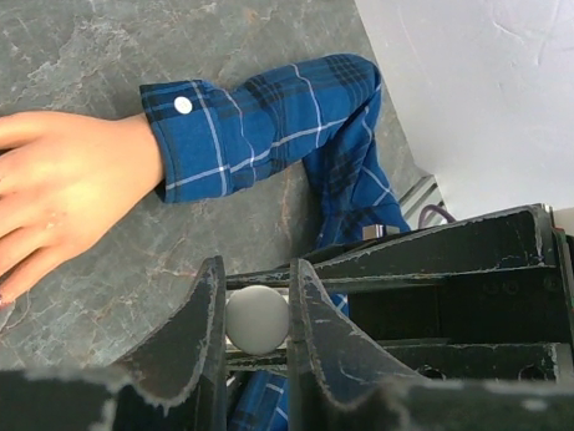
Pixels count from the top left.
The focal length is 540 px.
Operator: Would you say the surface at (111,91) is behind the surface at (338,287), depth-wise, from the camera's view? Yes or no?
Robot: Yes
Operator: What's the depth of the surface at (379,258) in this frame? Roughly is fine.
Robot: 0.20 meters
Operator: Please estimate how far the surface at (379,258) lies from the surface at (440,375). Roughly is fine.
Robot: 0.05 meters
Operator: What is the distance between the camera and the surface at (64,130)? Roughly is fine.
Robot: 0.31 meters
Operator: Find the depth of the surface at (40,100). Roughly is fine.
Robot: 0.33 meters
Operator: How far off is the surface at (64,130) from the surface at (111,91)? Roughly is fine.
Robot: 0.08 meters
